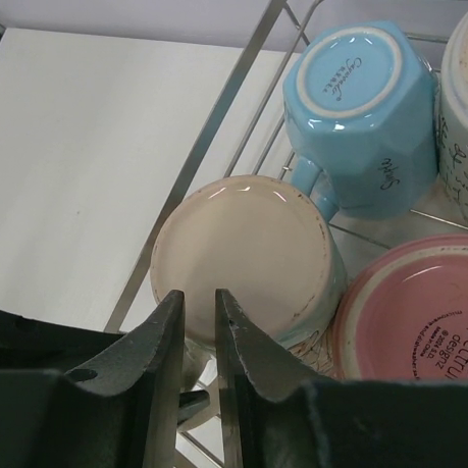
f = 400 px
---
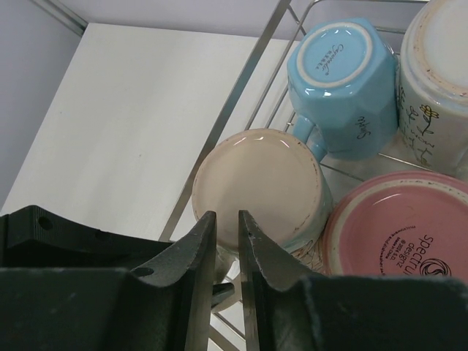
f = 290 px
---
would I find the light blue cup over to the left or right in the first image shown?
Right.
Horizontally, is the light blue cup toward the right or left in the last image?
Right.
